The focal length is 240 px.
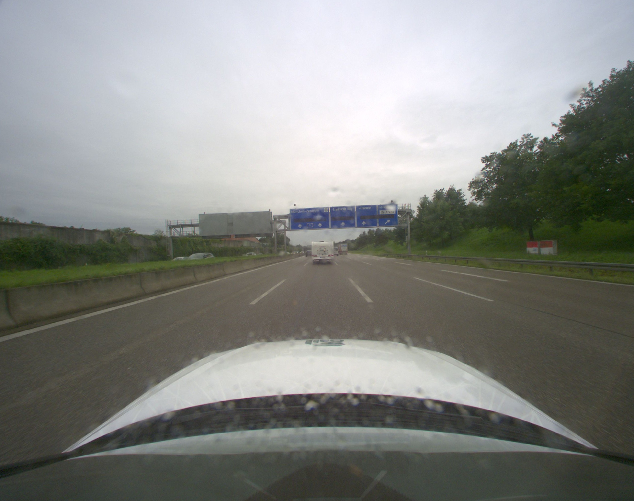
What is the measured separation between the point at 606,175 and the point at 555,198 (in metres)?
3.52

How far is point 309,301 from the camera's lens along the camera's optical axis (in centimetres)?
716

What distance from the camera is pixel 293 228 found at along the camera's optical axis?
1634 inches

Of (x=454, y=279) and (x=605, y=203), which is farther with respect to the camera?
(x=605, y=203)

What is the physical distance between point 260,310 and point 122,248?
4856 cm

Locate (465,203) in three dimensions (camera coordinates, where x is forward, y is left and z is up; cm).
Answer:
(5468, -3317, 1041)

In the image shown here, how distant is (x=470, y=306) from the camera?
19.9 ft

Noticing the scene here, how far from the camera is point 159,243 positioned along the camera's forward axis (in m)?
53.0

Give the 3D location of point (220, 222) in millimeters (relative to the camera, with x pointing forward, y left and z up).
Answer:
(53758, 23010, 5838)

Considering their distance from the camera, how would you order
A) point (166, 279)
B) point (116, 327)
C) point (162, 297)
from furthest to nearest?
point (166, 279), point (162, 297), point (116, 327)

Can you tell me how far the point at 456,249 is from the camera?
42.3 metres

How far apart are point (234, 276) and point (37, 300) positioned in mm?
9383

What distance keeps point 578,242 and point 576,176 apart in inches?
349

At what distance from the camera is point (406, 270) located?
55.0 ft

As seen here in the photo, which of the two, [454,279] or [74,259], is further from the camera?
[74,259]

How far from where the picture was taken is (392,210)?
133ft

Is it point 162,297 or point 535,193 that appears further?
point 535,193

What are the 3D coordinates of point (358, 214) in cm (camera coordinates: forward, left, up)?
(4080, -633, 593)

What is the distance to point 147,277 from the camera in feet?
29.1

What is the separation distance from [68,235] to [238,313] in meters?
43.7

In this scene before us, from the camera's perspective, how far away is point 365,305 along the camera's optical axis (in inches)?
257

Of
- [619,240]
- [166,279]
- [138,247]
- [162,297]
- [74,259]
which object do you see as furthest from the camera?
[138,247]

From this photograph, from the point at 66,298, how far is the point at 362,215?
37971 mm
